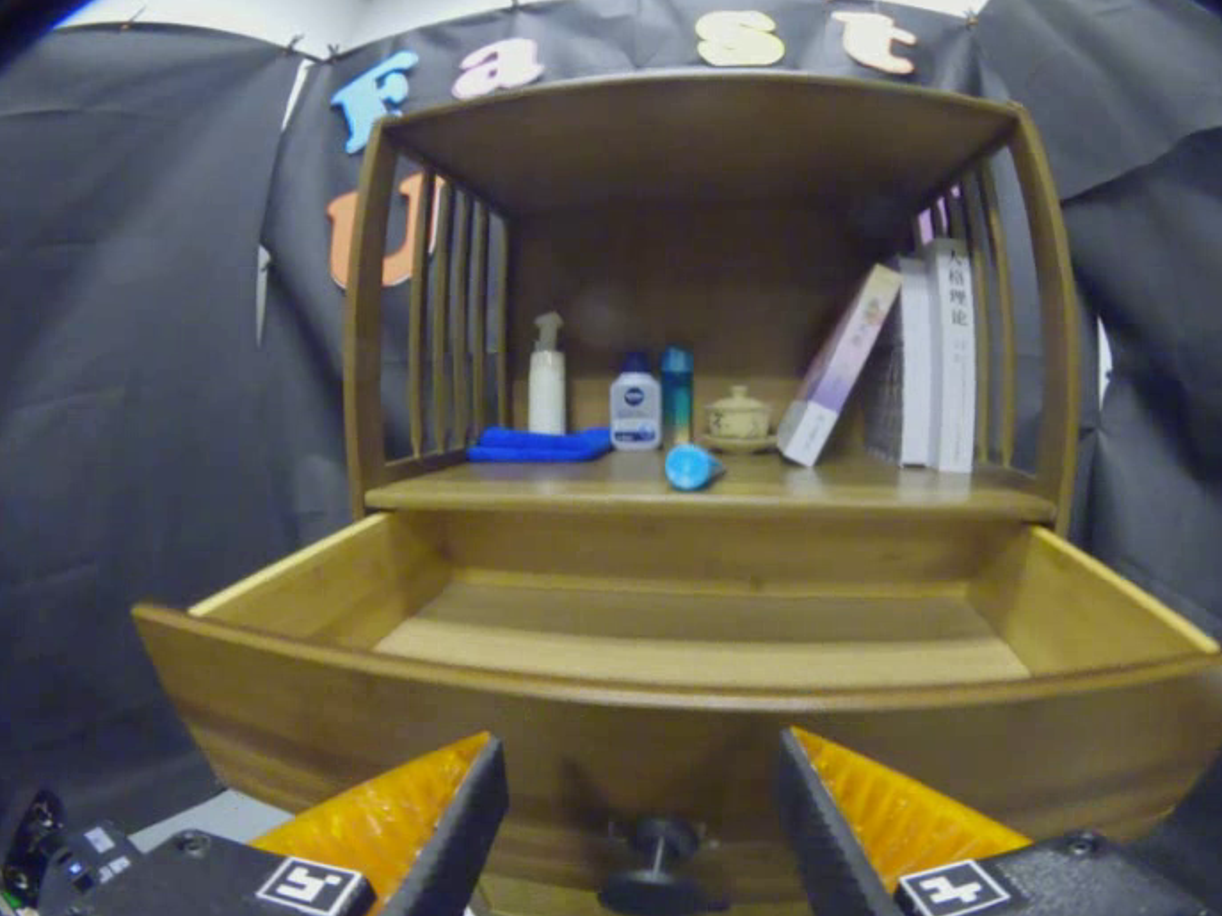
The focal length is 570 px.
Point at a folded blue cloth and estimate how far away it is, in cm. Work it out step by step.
Position in the image: (539, 445)
Edge pixels: (474, 445), (611, 445)
Size in the image = 611 - 474 = 137 px
Physical size: about 14.9 cm
Distance from the camera = focal length * physical size / size in the image = 570 * 14.9 / 137 = 62.0 cm
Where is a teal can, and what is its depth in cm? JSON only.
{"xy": [676, 385], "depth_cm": 67.2}
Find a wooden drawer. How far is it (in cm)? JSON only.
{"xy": [744, 731], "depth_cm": 15.0}
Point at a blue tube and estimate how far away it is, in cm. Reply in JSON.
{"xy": [687, 466], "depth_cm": 38.8}
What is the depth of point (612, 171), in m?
0.524
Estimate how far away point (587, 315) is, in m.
0.691
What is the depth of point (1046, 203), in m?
0.299
